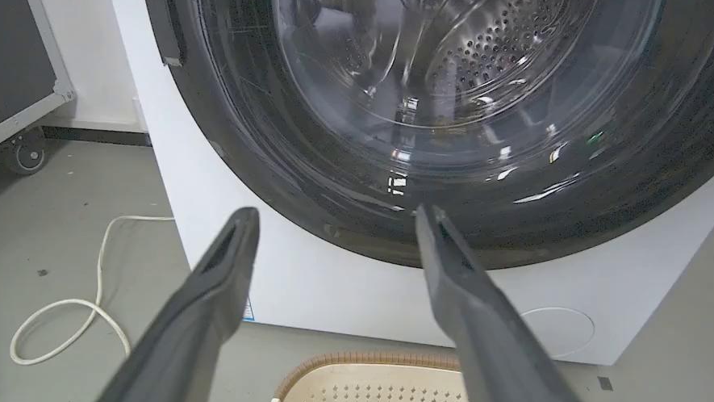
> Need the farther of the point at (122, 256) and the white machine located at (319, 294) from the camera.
The point at (122, 256)
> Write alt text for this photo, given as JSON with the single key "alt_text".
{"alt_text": "Two dark gripper fingers in front of a white front-loading washing machine, with a woven-rim basket below and a white cable on the grey floor."}
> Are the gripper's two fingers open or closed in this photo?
Open
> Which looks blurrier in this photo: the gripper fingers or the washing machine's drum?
The gripper fingers
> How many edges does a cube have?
Twelve
